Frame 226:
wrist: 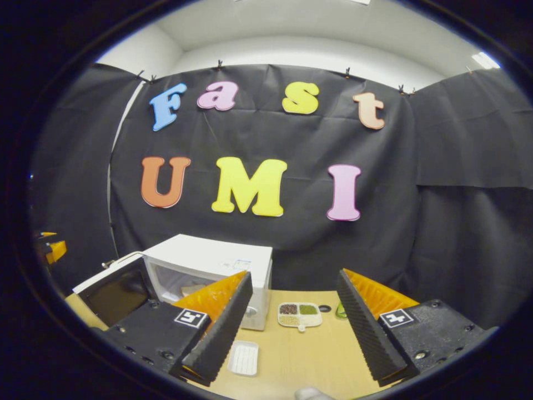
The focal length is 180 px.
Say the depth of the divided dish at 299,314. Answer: It's about 51 cm away.
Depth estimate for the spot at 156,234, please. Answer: About 85 cm.
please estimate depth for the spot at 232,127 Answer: I'd estimate 81 cm.
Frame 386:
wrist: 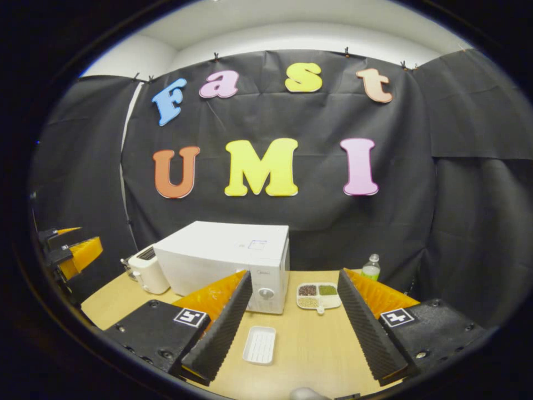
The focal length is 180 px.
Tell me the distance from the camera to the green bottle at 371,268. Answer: It's roughly 44 cm from the lens.
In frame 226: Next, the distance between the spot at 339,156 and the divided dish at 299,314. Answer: It comes to 80 cm.
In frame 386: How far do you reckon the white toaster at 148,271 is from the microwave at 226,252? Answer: About 35 cm apart.
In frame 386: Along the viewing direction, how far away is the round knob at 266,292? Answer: Depth: 41 cm.
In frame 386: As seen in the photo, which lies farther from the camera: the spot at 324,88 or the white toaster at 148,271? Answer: The spot at 324,88 is the more distant one.
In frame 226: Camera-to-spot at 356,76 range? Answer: The spot at 356,76 sits about 73 cm away.
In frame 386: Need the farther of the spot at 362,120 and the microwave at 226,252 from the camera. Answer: That's the spot at 362,120.
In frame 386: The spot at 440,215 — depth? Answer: 57 cm, roughly.
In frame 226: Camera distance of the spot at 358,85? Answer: Looks like 74 cm.
